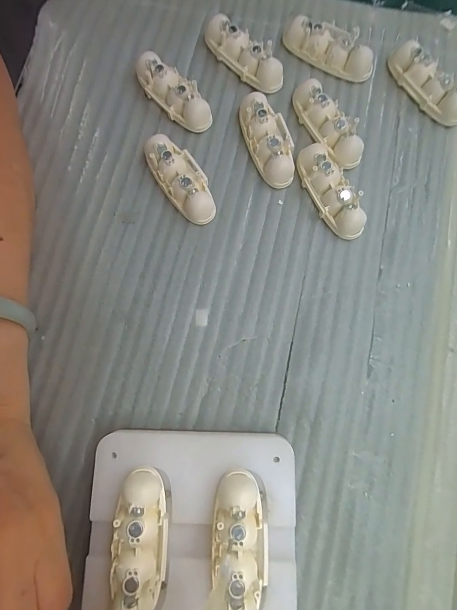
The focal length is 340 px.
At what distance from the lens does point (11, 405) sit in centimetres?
16.7

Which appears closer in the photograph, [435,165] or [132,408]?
[132,408]

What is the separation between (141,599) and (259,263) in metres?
0.174

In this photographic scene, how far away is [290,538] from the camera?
6.52 inches

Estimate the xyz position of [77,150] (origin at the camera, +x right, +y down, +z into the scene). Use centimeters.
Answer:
(-9.9, -10.1, 22.6)

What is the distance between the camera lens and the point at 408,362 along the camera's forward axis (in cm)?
19.5

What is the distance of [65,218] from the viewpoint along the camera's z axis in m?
0.217

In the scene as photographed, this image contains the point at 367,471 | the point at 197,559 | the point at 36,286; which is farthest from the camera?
the point at 36,286

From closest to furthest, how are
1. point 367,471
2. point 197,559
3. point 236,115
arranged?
1. point 197,559
2. point 367,471
3. point 236,115

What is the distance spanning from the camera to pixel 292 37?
0.235 meters

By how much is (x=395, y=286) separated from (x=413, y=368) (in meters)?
0.049

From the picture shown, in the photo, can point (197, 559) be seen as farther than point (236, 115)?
No

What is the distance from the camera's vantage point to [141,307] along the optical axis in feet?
0.668

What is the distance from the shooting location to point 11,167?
0.190 meters

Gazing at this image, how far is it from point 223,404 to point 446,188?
19.3cm

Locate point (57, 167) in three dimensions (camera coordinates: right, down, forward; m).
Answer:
(-0.112, -0.090, 0.225)

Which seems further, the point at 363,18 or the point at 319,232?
the point at 363,18

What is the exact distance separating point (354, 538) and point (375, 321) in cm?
11.6

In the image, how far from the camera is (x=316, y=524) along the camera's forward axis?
0.599 feet

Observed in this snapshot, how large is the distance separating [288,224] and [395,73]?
13.0cm

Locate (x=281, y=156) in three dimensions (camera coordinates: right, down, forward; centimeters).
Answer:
(3.2, -9.0, 20.8)

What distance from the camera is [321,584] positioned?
0.178 metres
